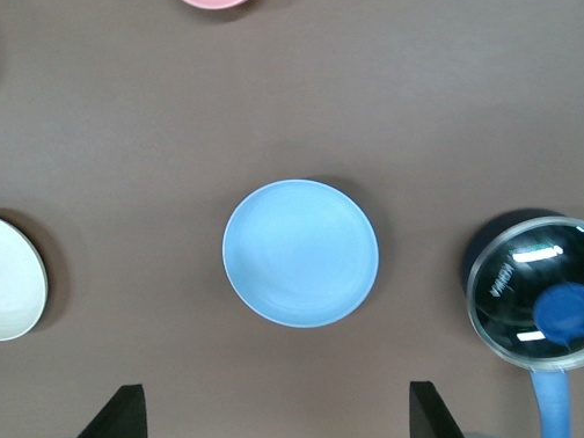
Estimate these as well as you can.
**Question:** Calculate the distance from pixel (245,58) to pixel (356,42).
[1] 13.6 centimetres
[2] 23.9 centimetres
[3] 4.4 centimetres
[4] 7.7 centimetres
**Answer:** [1]

**Question:** is pixel (422,227) nearer to camera compared to pixel (46,391)
[1] No
[2] Yes
**Answer:** [2]

**Question:** Please determine how far apart pixel (326,65) and pixel (369,136) are.
[1] 17.4 centimetres
[2] 9.8 centimetres
**Answer:** [2]

**Question:** pixel (184,385) further from lens than pixel (356,42)
[1] No
[2] Yes
**Answer:** [2]

**Question:** Tell me how far into the scene pixel (326,65) sits, measured from the camera.
[1] 53.7 centimetres
[2] 163.5 centimetres
[3] 93.7 centimetres
**Answer:** [1]

**Question:** How far off is pixel (422,227) from pixel (184,385)?
[1] 28.4 centimetres
[2] 60.9 centimetres
[3] 41.6 centimetres
[4] 89.2 centimetres
**Answer:** [3]

**Question:** Range to pixel (245,58)?
[1] 28.9 centimetres
[2] 55.4 centimetres
**Answer:** [2]

